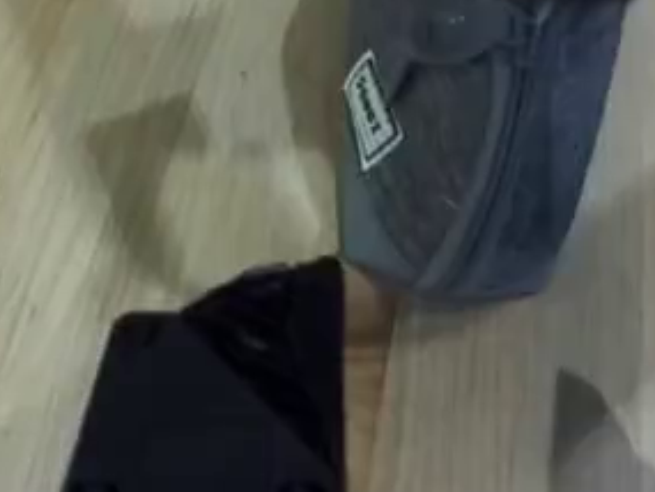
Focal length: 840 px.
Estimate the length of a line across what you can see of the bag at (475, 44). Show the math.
Physical size ≈ 9.1 cm
Endpoints: (351, 35), (615, 56)
Size in pixels = √((615 − 351)² + (56 − 35)²) = 265 px
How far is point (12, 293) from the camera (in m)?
0.271
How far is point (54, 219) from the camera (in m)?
0.286
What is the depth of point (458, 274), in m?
0.263
